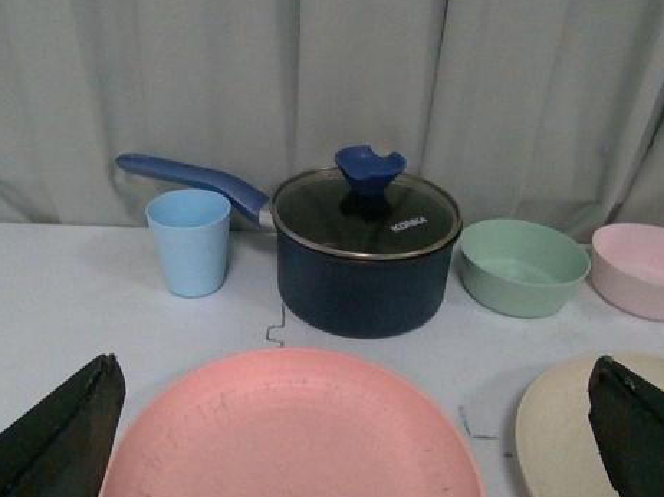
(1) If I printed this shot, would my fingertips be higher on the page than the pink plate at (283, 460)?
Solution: yes
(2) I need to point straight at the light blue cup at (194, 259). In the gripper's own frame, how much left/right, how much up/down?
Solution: 9.6 centimeters to the left / 20.6 centimeters down
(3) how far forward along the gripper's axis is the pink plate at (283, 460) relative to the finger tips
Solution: around 18.6 centimeters
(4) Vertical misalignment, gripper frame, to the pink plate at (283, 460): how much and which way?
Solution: 25.6 centimeters down
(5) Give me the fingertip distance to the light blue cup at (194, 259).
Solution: around 43.0 centimeters
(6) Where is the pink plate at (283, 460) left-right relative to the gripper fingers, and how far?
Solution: 1.4 centimeters to the left
